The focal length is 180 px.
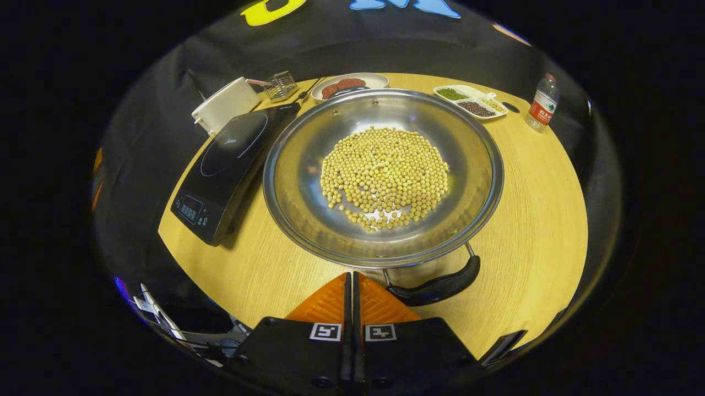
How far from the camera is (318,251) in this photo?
0.440 ft

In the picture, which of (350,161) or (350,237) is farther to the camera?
(350,161)

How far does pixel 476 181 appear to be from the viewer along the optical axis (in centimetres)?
16.1

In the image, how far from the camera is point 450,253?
6.61 inches

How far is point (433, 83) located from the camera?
34.8 centimetres

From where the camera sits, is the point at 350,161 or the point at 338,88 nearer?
the point at 350,161

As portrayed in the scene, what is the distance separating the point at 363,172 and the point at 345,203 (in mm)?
52

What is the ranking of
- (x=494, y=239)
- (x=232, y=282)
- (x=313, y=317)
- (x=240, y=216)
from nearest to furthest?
(x=313, y=317), (x=494, y=239), (x=232, y=282), (x=240, y=216)

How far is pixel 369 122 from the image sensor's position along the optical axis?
253mm

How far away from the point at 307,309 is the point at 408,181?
0.185 meters

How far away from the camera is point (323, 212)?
0.203 metres

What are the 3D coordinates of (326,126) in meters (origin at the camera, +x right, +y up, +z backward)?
(-0.041, 0.131, -0.242)

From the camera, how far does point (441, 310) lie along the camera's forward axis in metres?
0.138

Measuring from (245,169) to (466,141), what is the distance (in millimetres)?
326

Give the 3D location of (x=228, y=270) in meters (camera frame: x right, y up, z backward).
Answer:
(-0.205, -0.127, -0.215)

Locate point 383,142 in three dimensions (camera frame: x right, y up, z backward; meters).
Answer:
(0.043, 0.098, -0.240)

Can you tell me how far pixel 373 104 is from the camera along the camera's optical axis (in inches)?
9.25

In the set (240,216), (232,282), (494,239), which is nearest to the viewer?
(494,239)

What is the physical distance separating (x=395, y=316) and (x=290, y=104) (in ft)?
1.411

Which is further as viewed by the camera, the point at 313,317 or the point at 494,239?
the point at 494,239

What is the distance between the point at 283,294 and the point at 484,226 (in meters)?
0.271

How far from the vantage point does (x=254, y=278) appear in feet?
0.664

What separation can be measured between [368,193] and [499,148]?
10.18 inches
